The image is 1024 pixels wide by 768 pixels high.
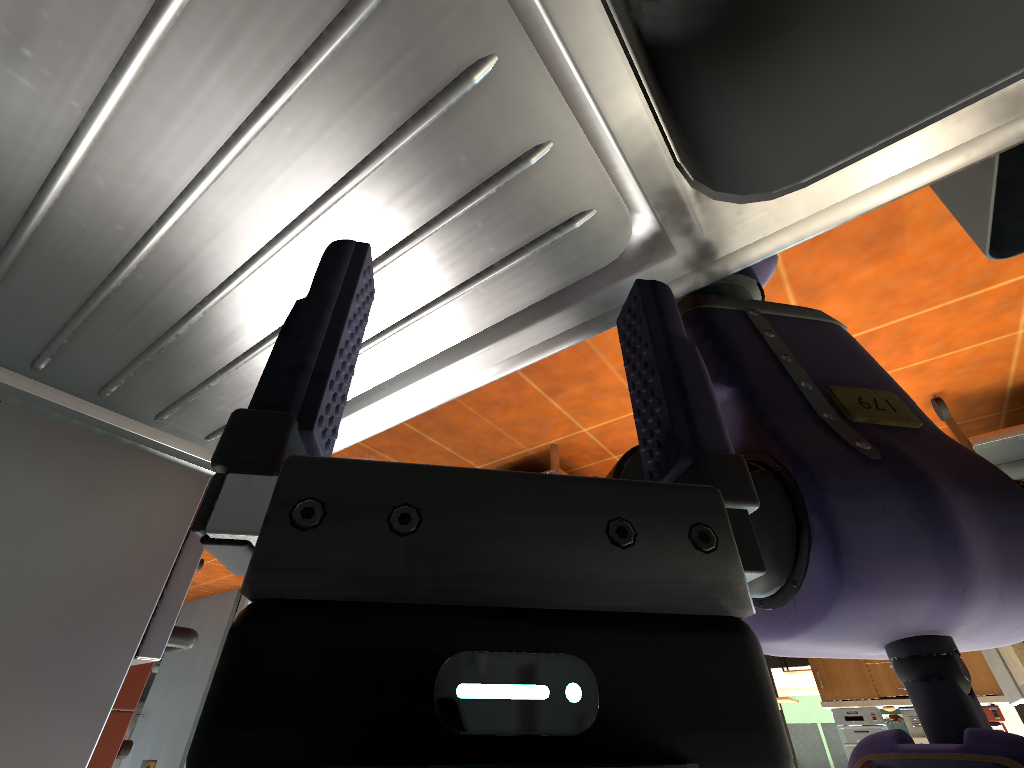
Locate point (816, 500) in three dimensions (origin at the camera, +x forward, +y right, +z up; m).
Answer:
(0.294, 0.192, -0.073)

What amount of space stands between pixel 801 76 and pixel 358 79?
9.89 inches

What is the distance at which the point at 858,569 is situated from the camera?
0.274 meters

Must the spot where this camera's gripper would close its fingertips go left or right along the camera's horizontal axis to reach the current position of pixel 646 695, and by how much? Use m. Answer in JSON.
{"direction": "right", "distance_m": 0.019}

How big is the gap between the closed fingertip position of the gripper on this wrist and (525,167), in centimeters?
13.6

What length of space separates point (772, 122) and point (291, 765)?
1.118 ft

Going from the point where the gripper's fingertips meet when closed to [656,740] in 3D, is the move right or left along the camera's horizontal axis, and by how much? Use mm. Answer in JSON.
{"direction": "right", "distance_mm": 19}

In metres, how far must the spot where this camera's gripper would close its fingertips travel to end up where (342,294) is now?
0.043

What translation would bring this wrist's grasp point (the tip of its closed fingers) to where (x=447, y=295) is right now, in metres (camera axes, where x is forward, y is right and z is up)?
(0.177, -0.040, 0.031)

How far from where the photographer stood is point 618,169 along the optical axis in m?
0.235

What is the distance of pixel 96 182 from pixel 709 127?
0.346m

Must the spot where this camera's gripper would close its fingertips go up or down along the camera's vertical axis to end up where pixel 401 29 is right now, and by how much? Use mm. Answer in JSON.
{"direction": "up", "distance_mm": 119}

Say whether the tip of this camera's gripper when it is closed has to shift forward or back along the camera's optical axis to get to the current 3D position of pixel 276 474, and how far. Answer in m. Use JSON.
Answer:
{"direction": "back", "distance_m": 0.051}

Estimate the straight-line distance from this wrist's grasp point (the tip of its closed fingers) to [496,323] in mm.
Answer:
201

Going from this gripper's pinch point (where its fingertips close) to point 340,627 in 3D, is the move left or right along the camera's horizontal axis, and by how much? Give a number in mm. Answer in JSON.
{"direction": "left", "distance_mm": 18}

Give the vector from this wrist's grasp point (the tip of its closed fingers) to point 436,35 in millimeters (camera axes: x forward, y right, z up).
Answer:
(66, -29, 118)

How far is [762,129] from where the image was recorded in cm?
27.2

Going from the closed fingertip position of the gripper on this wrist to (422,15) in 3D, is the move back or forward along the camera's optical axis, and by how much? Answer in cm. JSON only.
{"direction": "forward", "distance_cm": 6.1}

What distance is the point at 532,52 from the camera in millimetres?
199

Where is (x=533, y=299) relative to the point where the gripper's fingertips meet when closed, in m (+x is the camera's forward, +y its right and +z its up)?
(0.182, 0.017, 0.029)
